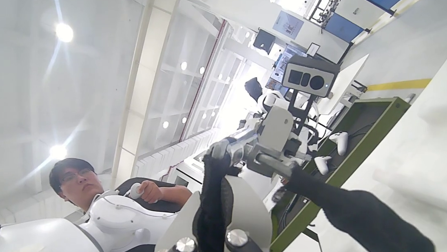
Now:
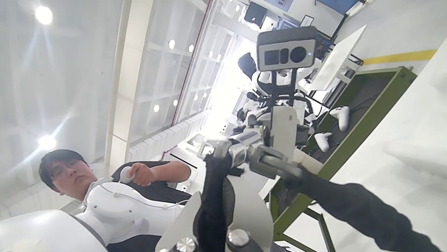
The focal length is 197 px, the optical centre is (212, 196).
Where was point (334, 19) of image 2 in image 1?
[339, 47]
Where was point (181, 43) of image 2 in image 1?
[192, 65]
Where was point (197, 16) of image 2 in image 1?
[209, 40]
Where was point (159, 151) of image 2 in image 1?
[165, 165]
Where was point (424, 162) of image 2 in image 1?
[410, 190]
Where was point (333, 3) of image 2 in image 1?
[339, 31]
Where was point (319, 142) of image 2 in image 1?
[318, 165]
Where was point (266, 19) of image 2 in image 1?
[274, 46]
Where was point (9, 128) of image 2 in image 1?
[23, 136]
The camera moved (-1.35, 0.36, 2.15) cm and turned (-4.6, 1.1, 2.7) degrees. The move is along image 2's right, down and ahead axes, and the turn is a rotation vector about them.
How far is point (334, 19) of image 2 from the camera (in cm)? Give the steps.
Same point in image 1: (339, 47)
Lens distortion: too large to triangulate
Depth by eye ≈ 472.0 cm
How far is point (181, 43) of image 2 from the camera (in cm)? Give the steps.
Same point in image 1: (192, 65)
Lens distortion: too large to triangulate
Depth by eye ≈ 500.1 cm
